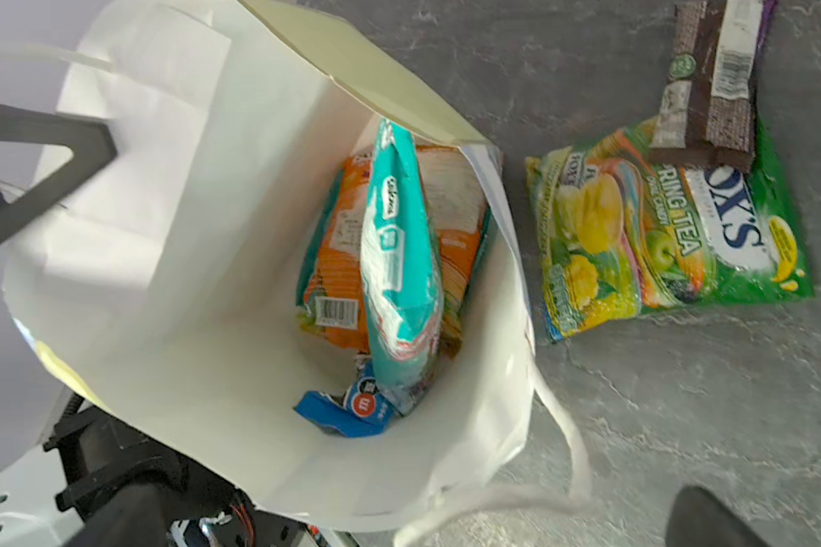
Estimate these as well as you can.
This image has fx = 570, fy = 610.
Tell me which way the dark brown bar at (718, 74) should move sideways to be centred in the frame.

left

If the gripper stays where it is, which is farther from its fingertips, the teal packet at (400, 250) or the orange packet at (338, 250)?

orange packet

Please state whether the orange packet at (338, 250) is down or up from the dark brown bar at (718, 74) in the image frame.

down

